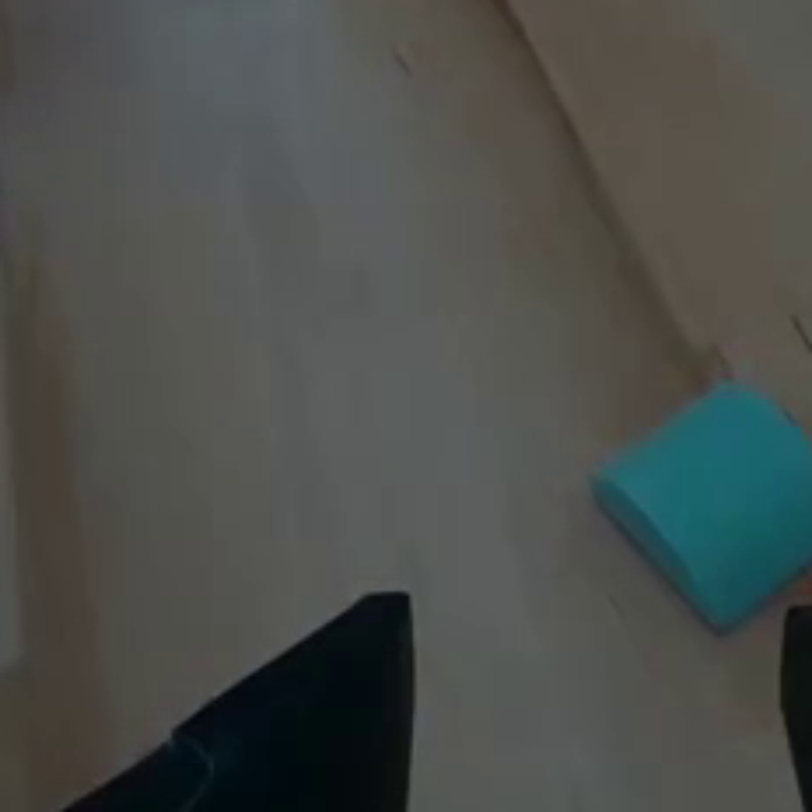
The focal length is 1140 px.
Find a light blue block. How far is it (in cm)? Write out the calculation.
Position in the image: (722, 502)
Edge pixels: (650, 561), (808, 439)
Span in pixels = sqrt((808 - 650)^2 + (561 - 439)^2) = 200 px
Real span: about 3.3 cm
Depth = focal length * real span / span in pixels = 1140 * 3.3 / 200 = 18.8 cm
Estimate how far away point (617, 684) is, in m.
0.190
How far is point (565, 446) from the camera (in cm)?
21.7
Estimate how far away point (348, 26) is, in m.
0.300
